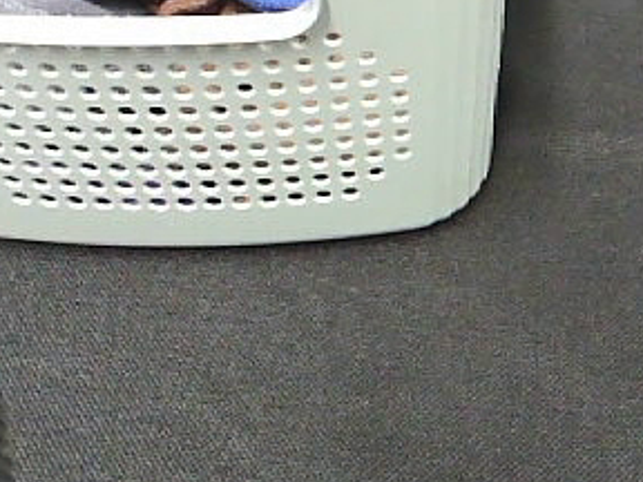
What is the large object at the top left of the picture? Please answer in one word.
Basket
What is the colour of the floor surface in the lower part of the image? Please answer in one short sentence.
The floor surface is dark grey.
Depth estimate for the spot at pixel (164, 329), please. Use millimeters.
430 mm
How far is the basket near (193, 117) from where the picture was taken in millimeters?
377 mm
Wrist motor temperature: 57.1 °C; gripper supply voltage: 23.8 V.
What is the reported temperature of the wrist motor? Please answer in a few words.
57.1 °C
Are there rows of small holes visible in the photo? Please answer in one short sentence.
Yes, rows of small holes are visible.
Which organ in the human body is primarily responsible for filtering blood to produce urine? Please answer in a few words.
The kidney
